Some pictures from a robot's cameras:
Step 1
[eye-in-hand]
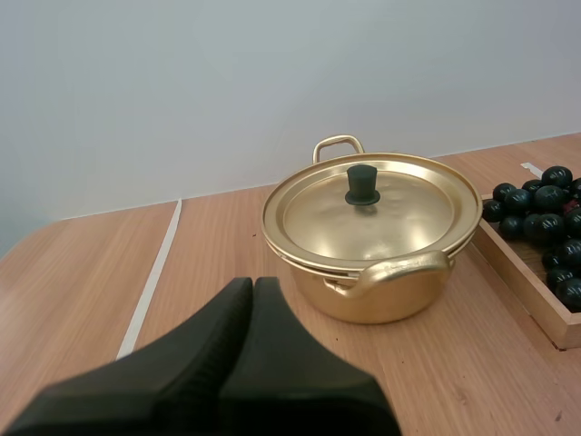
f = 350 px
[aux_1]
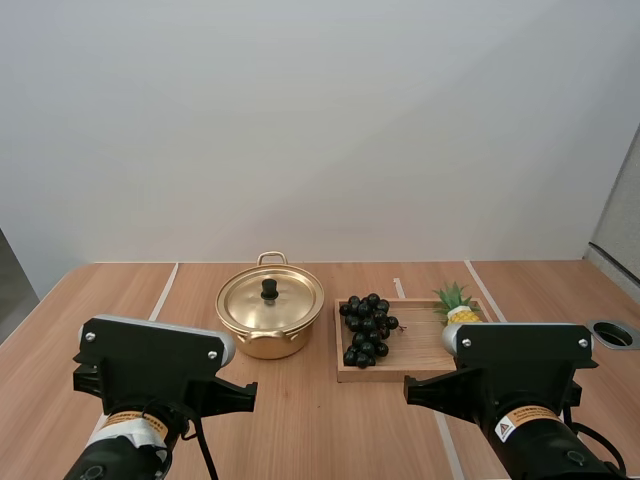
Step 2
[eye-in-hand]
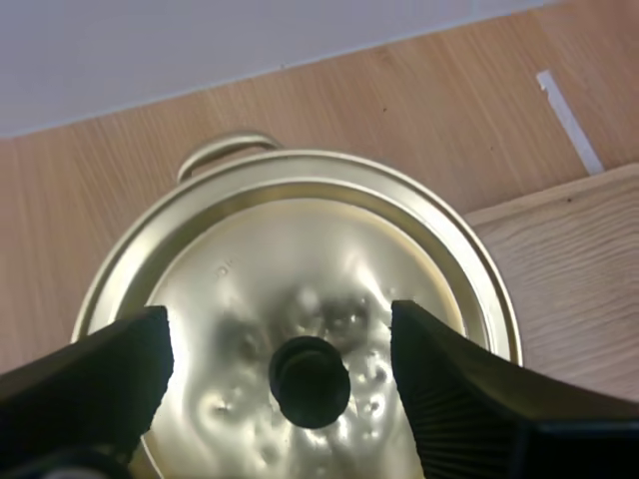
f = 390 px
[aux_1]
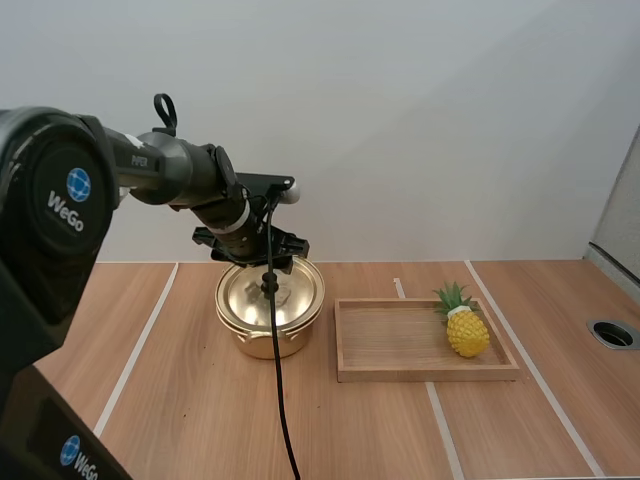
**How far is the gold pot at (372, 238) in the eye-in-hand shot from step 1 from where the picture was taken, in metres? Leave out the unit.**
0.245

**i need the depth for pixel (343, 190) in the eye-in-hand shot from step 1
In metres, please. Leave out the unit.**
0.302

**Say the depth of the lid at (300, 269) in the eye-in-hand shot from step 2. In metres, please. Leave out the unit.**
0.158

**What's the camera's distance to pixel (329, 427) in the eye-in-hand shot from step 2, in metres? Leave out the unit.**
0.147

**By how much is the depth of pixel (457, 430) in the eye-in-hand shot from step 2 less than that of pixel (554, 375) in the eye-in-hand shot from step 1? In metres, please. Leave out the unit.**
0.144

